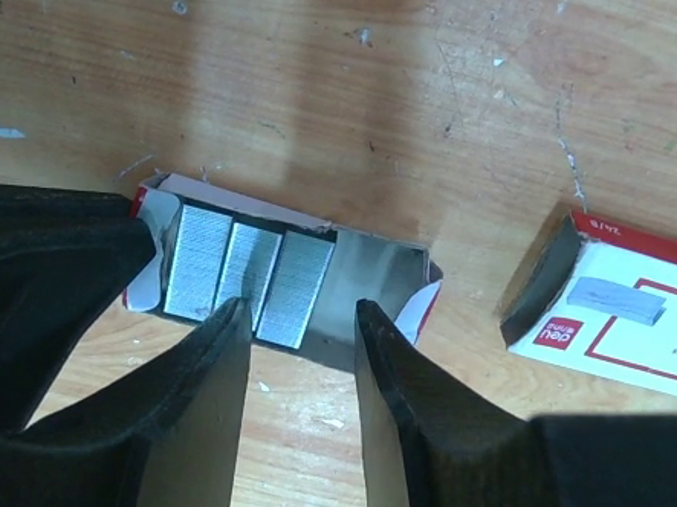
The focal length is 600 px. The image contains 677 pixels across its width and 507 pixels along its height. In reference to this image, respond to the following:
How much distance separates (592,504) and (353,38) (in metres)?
0.11

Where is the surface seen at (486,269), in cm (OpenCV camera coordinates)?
(3.9, 0.4, 15.9)

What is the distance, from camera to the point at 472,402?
86 mm

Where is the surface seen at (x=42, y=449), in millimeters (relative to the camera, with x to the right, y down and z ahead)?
(-21, 14, 41)

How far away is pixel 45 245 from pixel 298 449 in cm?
11.7

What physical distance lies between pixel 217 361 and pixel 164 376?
1.3 cm

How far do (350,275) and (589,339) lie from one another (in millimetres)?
64

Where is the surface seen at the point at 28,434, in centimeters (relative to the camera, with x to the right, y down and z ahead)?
(-3.6, 2.1, 6.9)

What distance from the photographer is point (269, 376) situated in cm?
18.1

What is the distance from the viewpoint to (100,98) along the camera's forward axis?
0.14 m

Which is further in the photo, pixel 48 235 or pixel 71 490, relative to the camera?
pixel 48 235

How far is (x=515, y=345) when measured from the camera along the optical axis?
156mm

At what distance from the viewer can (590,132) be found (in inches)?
5.40

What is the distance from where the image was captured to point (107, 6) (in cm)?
12.4

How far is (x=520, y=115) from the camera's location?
13.5 cm

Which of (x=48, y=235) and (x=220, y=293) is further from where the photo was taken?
(x=220, y=293)

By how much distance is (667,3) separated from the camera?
0.12 meters

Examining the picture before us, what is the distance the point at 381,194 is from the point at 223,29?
5.3 centimetres

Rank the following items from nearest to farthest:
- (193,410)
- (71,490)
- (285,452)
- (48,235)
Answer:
(71,490) < (193,410) < (48,235) < (285,452)

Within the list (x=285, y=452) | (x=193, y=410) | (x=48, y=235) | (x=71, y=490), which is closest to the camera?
(x=71, y=490)

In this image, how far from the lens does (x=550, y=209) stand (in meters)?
0.15

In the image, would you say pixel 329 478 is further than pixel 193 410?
Yes

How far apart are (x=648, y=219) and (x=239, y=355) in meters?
0.11
